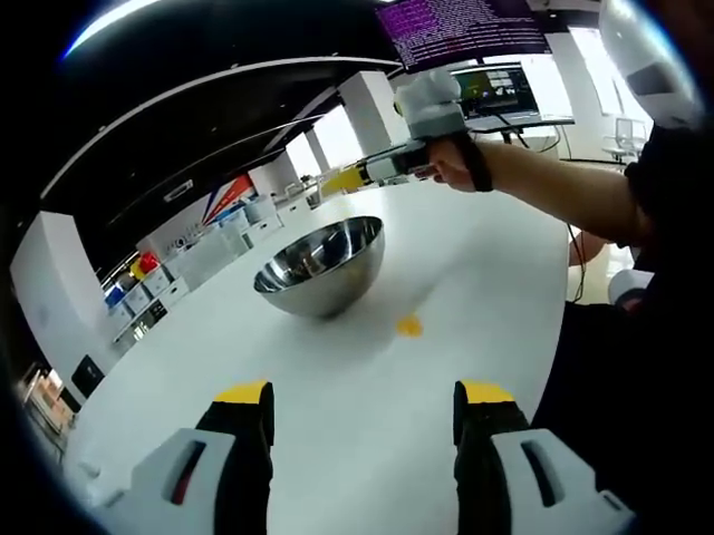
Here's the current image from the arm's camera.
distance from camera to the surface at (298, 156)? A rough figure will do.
5850mm

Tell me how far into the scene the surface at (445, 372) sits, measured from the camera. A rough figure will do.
189mm

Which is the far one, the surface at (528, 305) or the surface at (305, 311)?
the surface at (305, 311)

